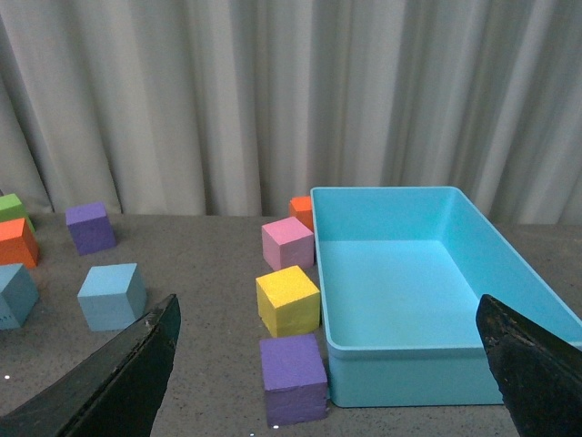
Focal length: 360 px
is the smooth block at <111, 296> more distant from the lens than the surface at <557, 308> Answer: yep
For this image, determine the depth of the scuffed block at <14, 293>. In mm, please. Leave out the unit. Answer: 461
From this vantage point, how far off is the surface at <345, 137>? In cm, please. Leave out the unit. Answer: 69.9
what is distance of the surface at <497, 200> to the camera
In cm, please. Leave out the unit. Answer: 72.7
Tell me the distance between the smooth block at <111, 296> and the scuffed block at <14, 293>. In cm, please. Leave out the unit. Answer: 14.3
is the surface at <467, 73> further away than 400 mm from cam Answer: yep
